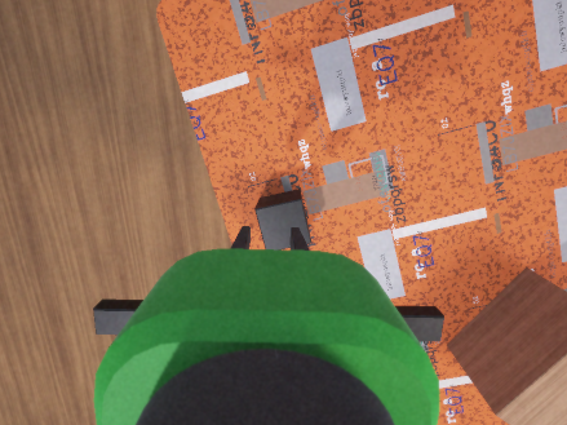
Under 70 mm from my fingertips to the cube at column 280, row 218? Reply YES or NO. YES.
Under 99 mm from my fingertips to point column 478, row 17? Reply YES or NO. NO.
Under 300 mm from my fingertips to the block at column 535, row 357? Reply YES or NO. YES.
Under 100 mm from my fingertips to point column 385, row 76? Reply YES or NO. NO.
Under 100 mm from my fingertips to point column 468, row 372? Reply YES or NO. NO.
